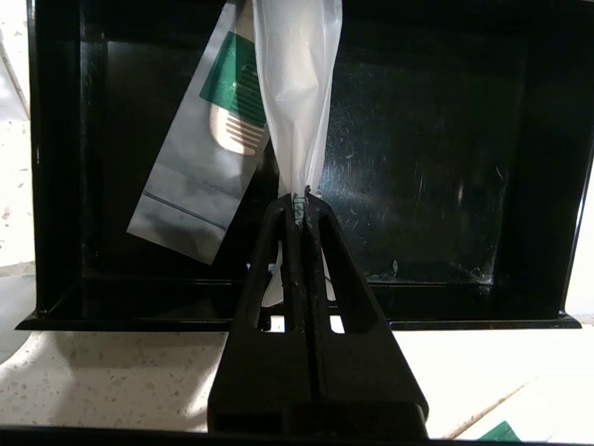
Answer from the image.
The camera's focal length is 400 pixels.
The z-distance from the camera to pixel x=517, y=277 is 19.5 cm.
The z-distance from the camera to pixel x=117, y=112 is 15.8 cm.
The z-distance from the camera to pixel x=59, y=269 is 14.0 cm.
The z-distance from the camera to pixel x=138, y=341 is 18.9 cm.
